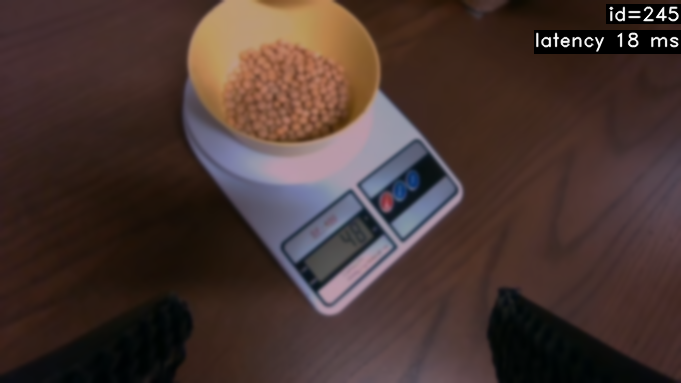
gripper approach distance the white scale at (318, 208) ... 152 millimetres
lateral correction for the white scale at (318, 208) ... 18 millimetres to the left
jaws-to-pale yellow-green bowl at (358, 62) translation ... 11 millimetres to the right; 47 millimetres up; 197 millimetres forward
